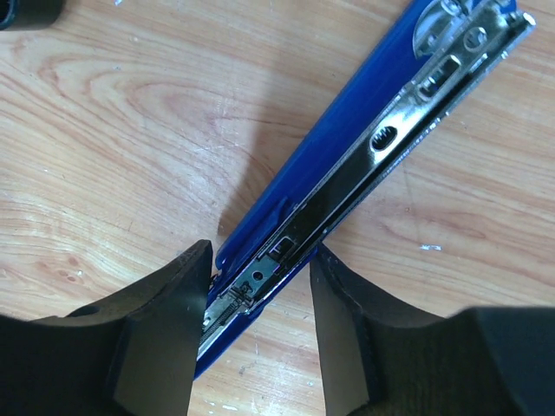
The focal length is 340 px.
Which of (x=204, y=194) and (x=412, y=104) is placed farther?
(x=204, y=194)

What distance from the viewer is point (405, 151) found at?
11.5 centimetres

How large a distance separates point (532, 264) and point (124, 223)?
192 millimetres

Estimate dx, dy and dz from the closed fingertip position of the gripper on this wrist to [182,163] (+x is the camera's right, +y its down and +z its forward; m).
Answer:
(-0.035, -0.039, 0.002)

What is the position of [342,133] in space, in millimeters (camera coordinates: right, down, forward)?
(24, -26, 121)

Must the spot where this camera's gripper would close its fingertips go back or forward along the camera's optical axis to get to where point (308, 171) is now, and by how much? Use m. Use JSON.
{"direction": "back", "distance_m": 0.021}

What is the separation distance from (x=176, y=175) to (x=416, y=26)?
4.38 inches

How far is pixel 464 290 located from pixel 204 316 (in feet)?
0.396

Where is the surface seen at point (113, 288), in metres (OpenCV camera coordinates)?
(-0.087, 0.045, 0.181)

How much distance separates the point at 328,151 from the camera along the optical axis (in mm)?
124

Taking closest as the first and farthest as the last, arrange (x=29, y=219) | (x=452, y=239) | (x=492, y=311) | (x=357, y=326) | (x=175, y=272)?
1. (x=492, y=311)
2. (x=357, y=326)
3. (x=175, y=272)
4. (x=452, y=239)
5. (x=29, y=219)

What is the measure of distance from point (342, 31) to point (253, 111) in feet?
0.149

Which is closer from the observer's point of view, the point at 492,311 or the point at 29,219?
the point at 492,311

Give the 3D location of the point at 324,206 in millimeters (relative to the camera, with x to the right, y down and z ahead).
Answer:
(18, 0, 125)

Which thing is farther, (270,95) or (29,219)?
(29,219)

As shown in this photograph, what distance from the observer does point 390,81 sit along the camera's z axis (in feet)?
0.375

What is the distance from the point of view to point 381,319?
0.219 ft

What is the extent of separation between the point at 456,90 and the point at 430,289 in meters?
0.096

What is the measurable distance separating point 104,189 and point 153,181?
26 mm

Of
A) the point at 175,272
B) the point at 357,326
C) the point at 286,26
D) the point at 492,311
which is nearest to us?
the point at 492,311

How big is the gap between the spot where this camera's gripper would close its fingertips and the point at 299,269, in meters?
0.021

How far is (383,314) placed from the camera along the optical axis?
0.074m

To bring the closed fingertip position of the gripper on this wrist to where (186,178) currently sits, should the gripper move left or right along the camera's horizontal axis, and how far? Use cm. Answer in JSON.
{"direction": "left", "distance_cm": 3.4}

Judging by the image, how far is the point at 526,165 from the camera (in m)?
0.136

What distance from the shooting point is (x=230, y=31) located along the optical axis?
0.130 meters

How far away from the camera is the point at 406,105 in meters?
0.110

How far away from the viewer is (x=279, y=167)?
14.7cm
